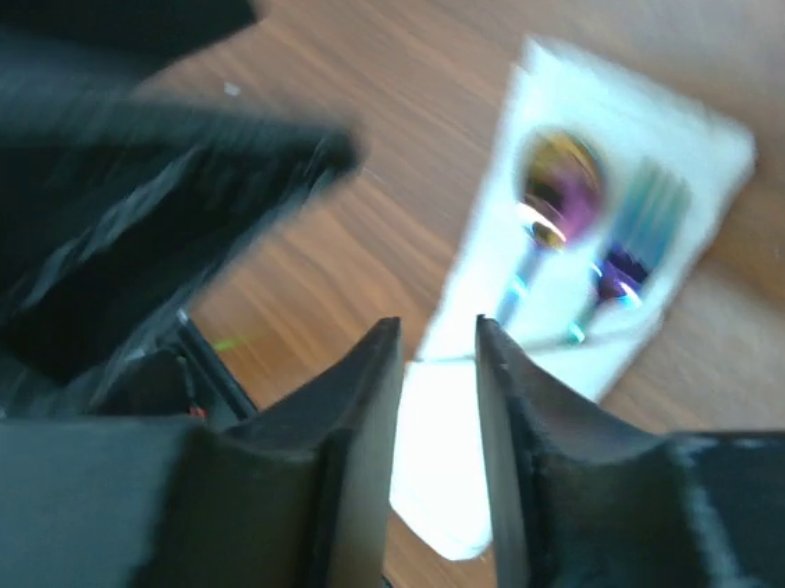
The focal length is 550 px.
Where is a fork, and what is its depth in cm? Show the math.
Location: (657, 202)
Edges: (606, 249), (653, 271)
Size in pixels = √((653 - 606)² + (271 - 249)²) = 52 px
Real size ≈ 1.9 cm
Distance = focal length × real size / size in pixels = 550 × 1.9 / 52 = 20.1 cm
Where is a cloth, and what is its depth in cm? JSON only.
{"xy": [632, 118], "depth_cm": 19.6}
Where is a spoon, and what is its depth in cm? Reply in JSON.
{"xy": [561, 199], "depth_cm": 22.2}
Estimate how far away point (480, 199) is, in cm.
27.3
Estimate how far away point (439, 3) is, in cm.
27.1
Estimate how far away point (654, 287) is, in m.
0.21
